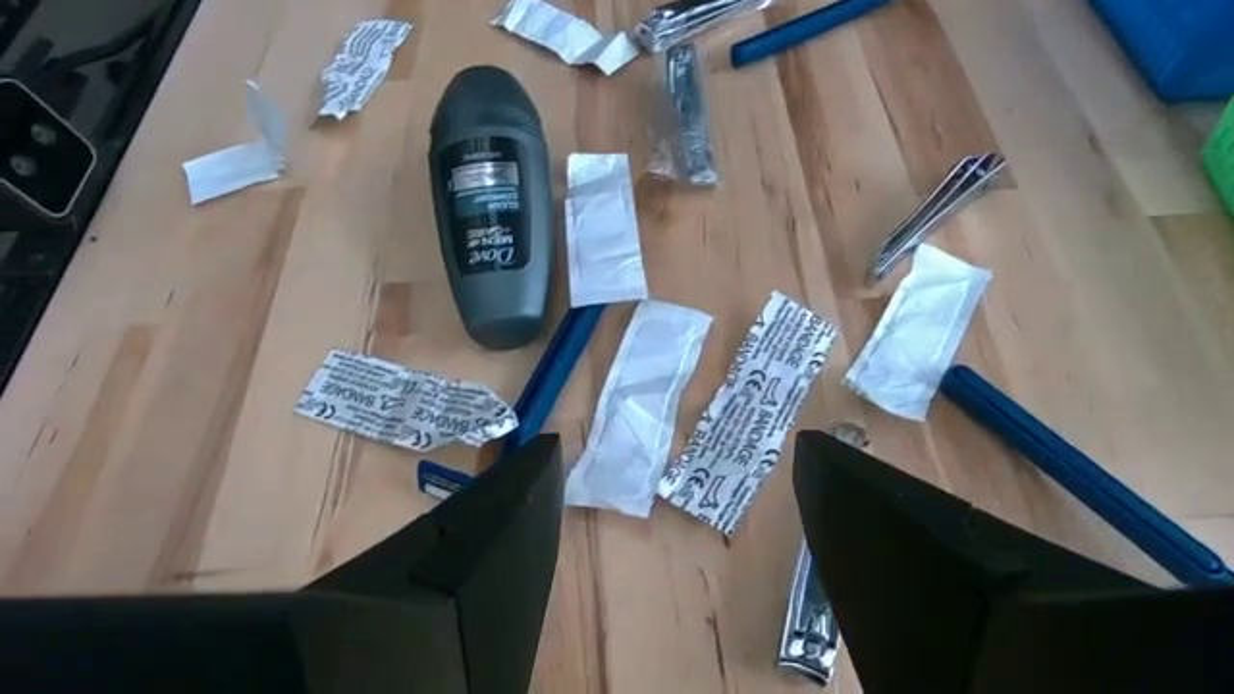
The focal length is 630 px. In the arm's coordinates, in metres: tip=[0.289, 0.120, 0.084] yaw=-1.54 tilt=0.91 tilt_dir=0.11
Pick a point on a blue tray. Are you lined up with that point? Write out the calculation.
Blue tray: at (1171, 31)
Spot straight below the gripper: (695, 570)
Offset right in the picture ≈ 0.215 m
Offset up in the picture ≈ 0.212 m
Picture right, in the arm's axes = (cos(yaw), sin(yaw)) = (cos(-1.54), sin(-1.54)) = (0.031, -1.000)
Picture up, in the arm's axes = (-sin(yaw), cos(yaw)) = (1.000, 0.031)
Move = offset right · picture right + offset up · picture up = 0.215 · (0.031, -1.000) + 0.212 · (1.000, 0.031) = (0.219, -0.208) m
Target = tip + move = (0.289, 0.120) + (0.219, -0.208) = (0.508, -0.088) m
Distance to move = √(0.219² + (-0.208)²) = 0.302 m
Lined up (within 0.02 m)? 0.302 ≥ 0.02, so no
